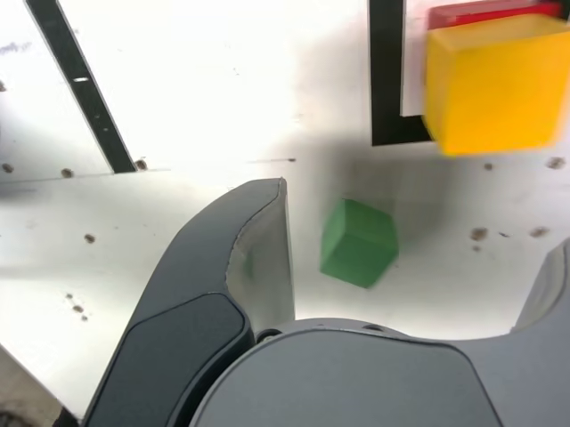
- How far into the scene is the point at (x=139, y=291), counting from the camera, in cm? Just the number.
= 34
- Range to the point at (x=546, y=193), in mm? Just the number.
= 227
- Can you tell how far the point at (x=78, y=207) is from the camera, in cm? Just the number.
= 29
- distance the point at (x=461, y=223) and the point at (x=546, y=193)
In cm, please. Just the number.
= 5
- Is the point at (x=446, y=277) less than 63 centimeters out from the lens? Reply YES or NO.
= YES
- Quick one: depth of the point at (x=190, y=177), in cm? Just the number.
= 25
